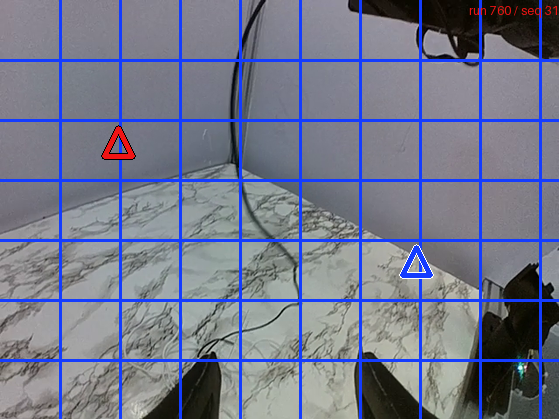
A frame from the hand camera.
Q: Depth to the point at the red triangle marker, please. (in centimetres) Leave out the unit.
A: 55
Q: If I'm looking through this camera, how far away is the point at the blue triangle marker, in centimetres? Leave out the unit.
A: 53
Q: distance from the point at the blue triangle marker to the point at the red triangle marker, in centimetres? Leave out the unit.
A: 66
